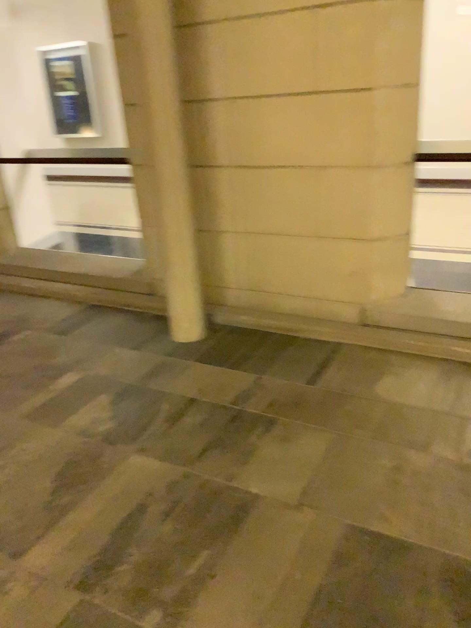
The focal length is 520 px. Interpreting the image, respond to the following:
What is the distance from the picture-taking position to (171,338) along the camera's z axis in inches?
123

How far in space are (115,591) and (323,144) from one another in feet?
7.70

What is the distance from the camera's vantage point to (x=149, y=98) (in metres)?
2.65

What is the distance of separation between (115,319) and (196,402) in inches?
48.8

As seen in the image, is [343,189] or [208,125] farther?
[208,125]

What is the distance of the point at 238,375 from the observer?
271 centimetres

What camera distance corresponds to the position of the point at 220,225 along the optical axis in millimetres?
3424

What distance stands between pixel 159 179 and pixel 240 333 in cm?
102

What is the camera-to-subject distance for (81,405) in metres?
2.55

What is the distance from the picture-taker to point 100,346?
10.3 feet

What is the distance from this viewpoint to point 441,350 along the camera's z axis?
2732mm

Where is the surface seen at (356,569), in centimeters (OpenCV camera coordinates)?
(37, 79, 158)

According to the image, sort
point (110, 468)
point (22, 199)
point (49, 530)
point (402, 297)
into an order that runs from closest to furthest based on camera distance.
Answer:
point (49, 530), point (110, 468), point (402, 297), point (22, 199)

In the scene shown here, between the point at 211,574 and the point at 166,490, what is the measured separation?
1.37ft

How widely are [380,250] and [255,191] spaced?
2.74 feet

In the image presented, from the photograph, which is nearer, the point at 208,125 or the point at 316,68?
the point at 316,68

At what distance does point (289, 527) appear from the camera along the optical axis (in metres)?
1.75

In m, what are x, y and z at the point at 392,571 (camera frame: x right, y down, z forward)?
(0.47, 0.79, 1.56)

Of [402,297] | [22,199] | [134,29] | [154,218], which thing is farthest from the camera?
[22,199]

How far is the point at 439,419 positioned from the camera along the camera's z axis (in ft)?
7.32

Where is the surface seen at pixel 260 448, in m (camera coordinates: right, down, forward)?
(0.11, 0.58, 2.15)

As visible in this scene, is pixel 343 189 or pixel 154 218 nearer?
pixel 343 189

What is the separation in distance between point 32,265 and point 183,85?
7.21 feet
